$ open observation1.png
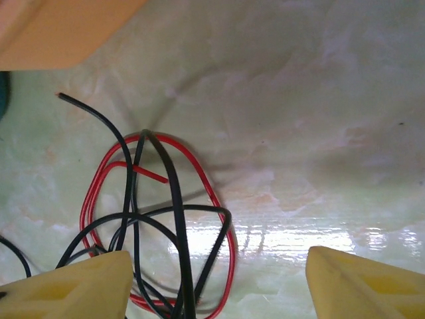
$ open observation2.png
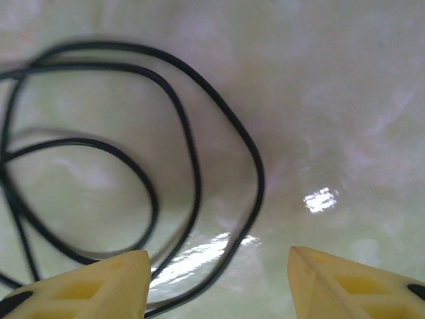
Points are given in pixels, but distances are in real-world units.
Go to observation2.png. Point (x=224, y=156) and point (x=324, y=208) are 4.9 cm apart.
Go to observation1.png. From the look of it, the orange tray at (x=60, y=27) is 9.9 cm from the camera.
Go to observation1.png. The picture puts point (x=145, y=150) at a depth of 15.3 cm.
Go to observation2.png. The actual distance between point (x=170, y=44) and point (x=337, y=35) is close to 6.4 cm.
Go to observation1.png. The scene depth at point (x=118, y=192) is 16.9 cm.
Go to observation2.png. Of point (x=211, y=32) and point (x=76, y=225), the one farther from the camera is point (x=76, y=225).
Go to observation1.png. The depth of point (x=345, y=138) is 11.7 cm.
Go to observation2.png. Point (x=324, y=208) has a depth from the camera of 11.2 cm.
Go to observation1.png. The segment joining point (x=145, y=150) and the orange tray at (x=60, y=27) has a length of 7.4 cm.
